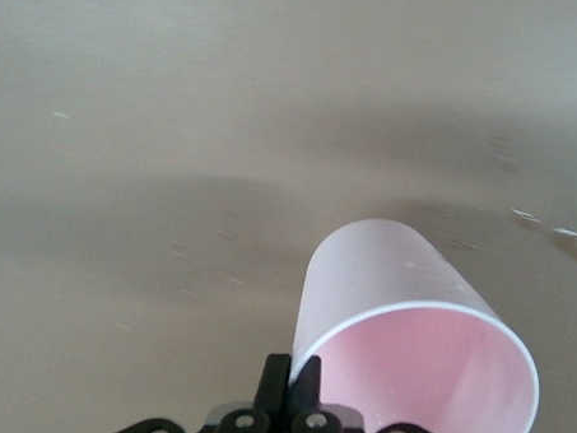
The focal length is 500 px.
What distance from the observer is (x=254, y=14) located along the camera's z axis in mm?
278

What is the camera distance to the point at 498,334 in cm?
16.0

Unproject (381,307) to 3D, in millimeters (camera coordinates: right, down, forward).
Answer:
(25, 25, 133)

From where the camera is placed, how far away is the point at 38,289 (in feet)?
1.082

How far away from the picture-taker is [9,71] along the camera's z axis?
29.2 cm

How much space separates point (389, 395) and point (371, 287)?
0.073 m

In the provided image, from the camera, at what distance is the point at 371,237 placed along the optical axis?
0.206 metres

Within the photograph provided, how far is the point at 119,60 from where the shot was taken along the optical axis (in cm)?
28.8

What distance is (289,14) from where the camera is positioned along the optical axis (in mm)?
277

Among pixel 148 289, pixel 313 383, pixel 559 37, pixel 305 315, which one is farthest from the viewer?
pixel 148 289

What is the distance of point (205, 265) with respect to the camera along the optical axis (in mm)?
321

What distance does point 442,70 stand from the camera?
28.2 cm

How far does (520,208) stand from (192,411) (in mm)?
263

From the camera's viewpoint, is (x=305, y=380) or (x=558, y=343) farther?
(x=558, y=343)

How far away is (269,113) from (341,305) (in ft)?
0.564

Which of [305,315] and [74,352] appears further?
[74,352]

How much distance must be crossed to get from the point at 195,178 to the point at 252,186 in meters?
0.035

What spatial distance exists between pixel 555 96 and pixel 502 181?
0.059m

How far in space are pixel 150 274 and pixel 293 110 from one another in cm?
13.9

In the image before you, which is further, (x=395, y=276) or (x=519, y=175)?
(x=519, y=175)

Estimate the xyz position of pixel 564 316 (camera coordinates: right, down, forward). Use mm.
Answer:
(189, 69, 323)

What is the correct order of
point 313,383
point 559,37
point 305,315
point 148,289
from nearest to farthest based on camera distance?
point 313,383 → point 305,315 → point 559,37 → point 148,289

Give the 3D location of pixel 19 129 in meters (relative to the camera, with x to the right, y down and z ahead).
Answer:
(-0.158, -0.051, 0.301)
